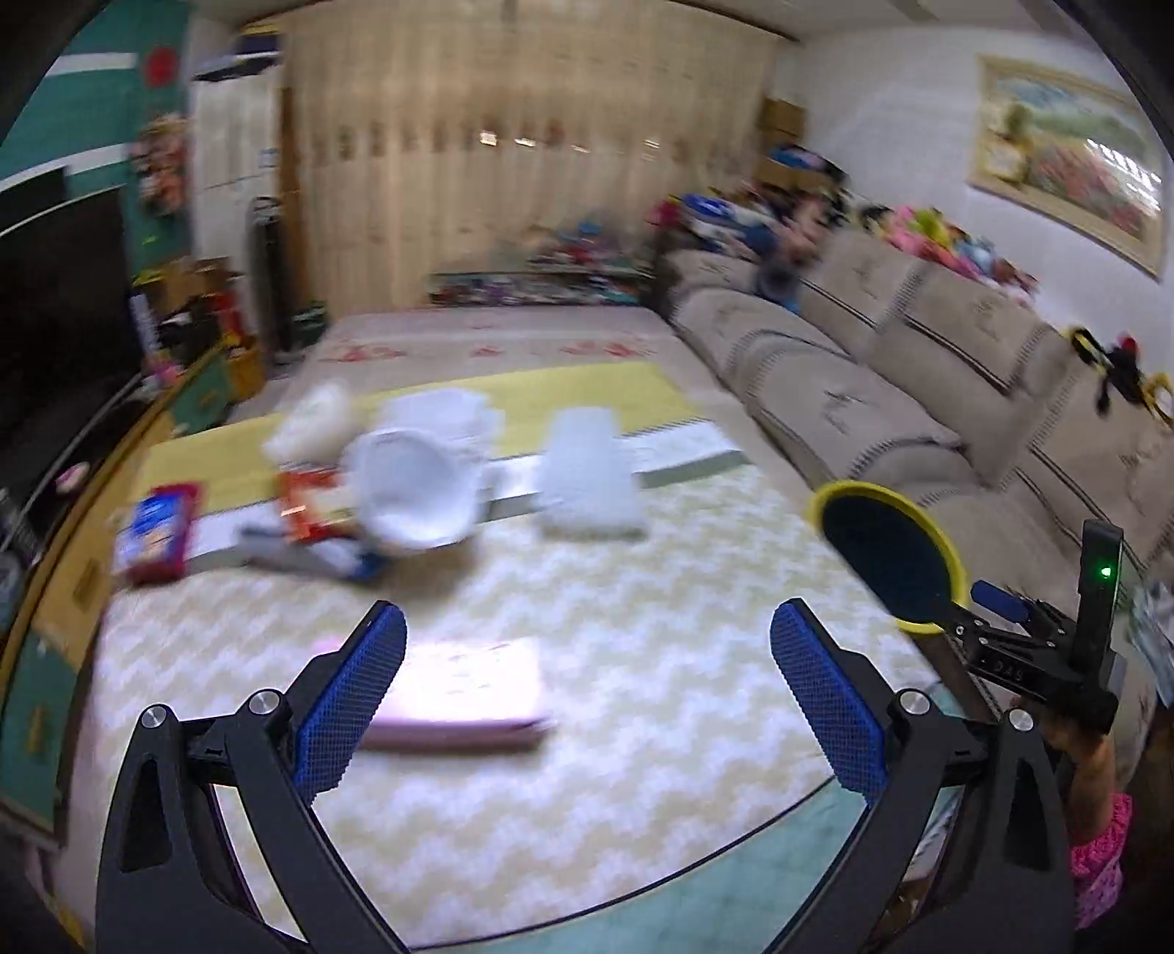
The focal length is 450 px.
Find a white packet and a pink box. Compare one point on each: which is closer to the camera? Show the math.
White packet: at (588, 478), depth ~ 35.7 cm
Pink box: at (459, 694), depth ~ 19.7 cm
Depths: 19.7 < 35.7
Closer: pink box
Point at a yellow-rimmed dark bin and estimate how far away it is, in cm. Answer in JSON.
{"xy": [885, 555], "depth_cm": 51.1}
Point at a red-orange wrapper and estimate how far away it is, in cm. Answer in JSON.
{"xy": [309, 503], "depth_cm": 28.0}
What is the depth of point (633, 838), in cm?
17.6
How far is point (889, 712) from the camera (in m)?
0.061
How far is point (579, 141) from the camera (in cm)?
212.9
